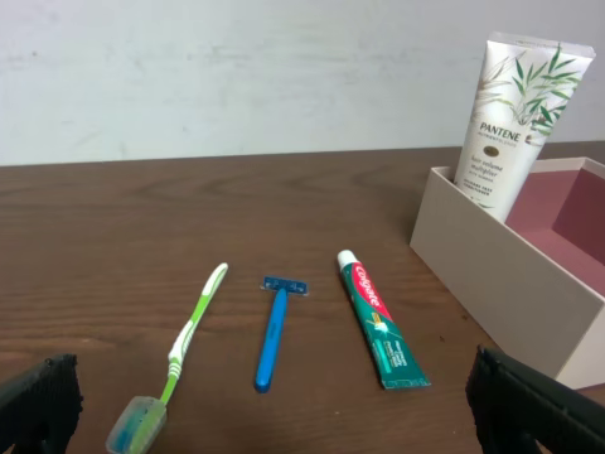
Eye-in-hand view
> Is a rightward sweep from the image centre the one that risks meeting the white tube?
yes
> For the white tube to be kept by the crop, which half of the frame should be trimmed off, right or left?
left
